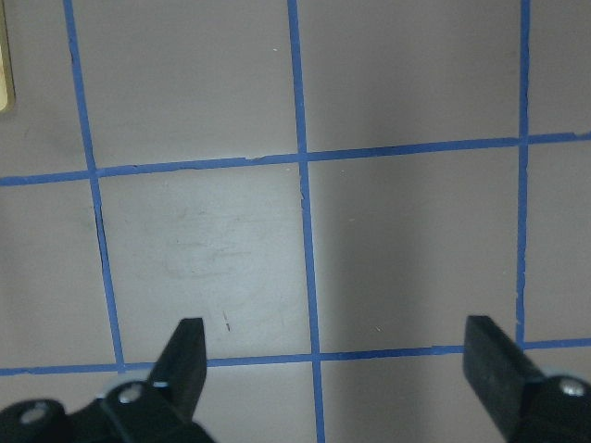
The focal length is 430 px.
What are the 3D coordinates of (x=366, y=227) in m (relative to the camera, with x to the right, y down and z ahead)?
(0.080, 0.007, 0.489)

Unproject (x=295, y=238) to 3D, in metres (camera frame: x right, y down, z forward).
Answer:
(0.001, 0.020, 0.496)

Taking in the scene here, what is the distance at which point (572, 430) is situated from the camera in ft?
0.261

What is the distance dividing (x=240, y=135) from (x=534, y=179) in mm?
327

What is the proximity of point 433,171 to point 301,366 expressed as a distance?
27.5cm

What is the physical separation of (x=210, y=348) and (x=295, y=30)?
0.376 m

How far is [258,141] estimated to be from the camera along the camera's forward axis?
47.9 cm

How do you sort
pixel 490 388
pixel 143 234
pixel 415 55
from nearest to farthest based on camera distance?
pixel 490 388 < pixel 415 55 < pixel 143 234

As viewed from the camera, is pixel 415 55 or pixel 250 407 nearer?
pixel 415 55

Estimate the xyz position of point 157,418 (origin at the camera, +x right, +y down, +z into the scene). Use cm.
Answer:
(-2.8, 4.0, 8.8)

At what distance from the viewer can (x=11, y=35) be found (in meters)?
0.474

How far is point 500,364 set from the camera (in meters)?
0.116

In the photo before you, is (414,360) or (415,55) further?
(414,360)

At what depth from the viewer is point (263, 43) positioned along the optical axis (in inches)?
18.16

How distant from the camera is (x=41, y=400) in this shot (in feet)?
0.322

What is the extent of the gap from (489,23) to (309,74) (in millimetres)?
193

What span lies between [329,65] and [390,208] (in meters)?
0.170

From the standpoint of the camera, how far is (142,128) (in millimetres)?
484

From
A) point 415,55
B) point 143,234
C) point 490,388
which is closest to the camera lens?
point 490,388

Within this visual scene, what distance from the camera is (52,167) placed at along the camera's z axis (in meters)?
0.497

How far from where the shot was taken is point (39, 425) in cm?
8.9

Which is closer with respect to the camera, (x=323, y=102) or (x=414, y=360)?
(x=323, y=102)

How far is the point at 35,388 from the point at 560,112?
2.289 ft
